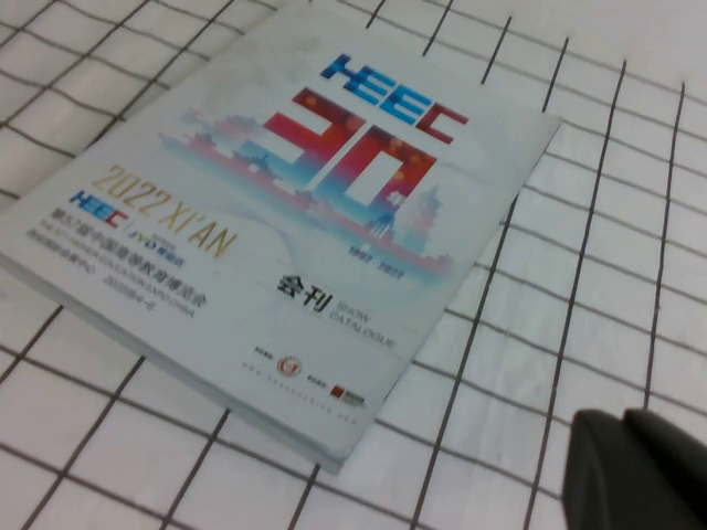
Between the spot at pixel x=449, y=32 and the spot at pixel x=634, y=233, the lens is nearest to the spot at pixel x=634, y=233.
The spot at pixel x=148, y=188 is at a depth of 36 centimeters.
In this image, the depth of the spot at pixel x=611, y=115 is roughly 50 centimeters.
In the real scene, the spot at pixel x=634, y=233 and the spot at pixel x=449, y=32 are separated by 22 centimeters, point to point.
Between the spot at pixel x=307, y=329 and the spot at pixel x=587, y=272, the lens is nearest to the spot at pixel x=307, y=329.
The estimated depth of the spot at pixel x=94, y=374 from the camera is 30 centimeters.
